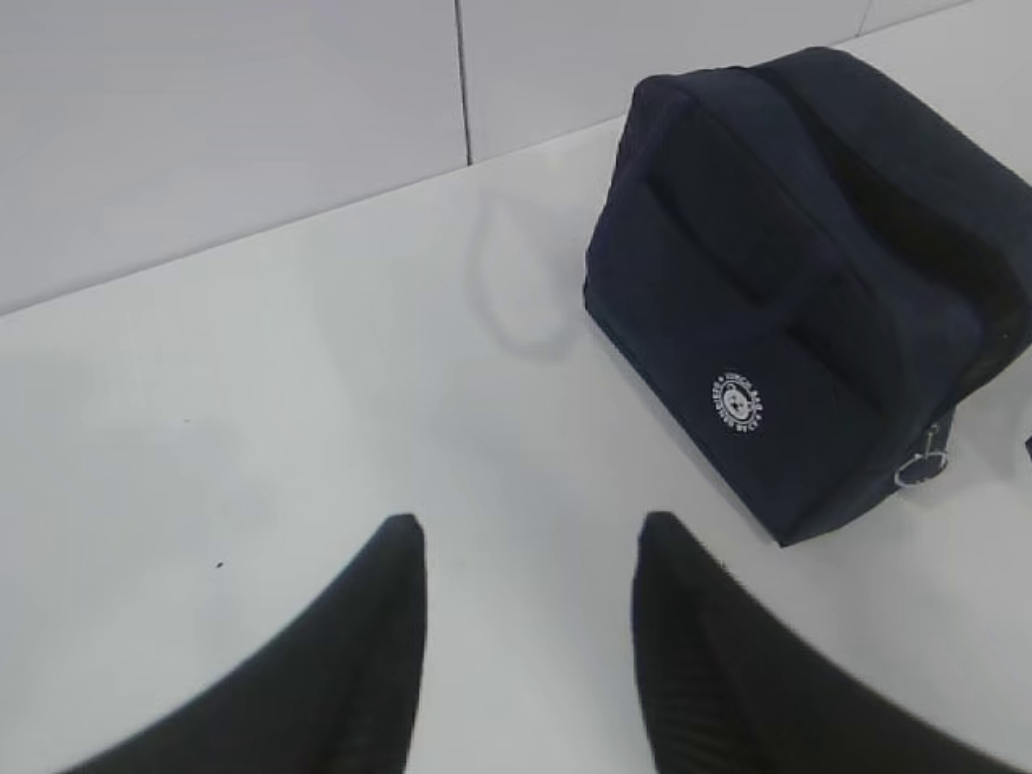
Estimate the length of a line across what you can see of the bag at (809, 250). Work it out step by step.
Real size ≈ 20.8 cm
Endpoints: (667, 76), (950, 423)
Apparent size = sqrt((950 - 667)^2 + (423 - 76)^2) = 448 px
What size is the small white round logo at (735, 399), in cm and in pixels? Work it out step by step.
Real size ≈ 3.3 cm
Endpoints: (723, 374), (751, 429)
Apparent size = sqrt((751 - 723)^2 + (429 - 374)^2) = 62 px
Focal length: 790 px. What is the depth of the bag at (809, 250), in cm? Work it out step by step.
Depth = focal length * real size / apparent size = 790 * 20.8 / 448 = 36.7 cm
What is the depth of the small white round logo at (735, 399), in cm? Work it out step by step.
Depth = focal length * real size / apparent size = 790 * 3.3 / 62 = 42.0 cm
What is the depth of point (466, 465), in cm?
48.3
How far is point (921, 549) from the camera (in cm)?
45.0
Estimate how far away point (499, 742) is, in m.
0.39
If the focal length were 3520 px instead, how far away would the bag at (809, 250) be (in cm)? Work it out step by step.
Depth = focal length * real size / apparent size = 3520 * 20.8 / 448 = 163.4 cm
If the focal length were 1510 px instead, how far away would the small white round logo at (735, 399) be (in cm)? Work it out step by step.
Depth = focal length * real size / apparent size = 1510 * 3.3 / 62 = 80.4 cm
